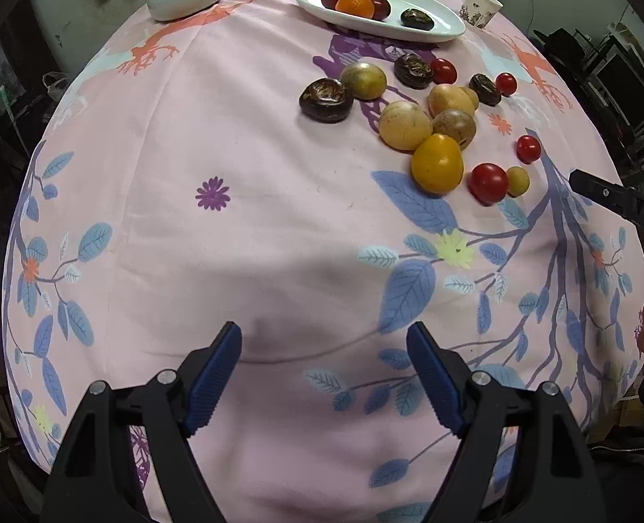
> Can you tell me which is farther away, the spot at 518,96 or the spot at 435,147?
the spot at 518,96
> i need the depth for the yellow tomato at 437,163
15.4cm
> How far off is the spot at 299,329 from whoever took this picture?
15.1cm
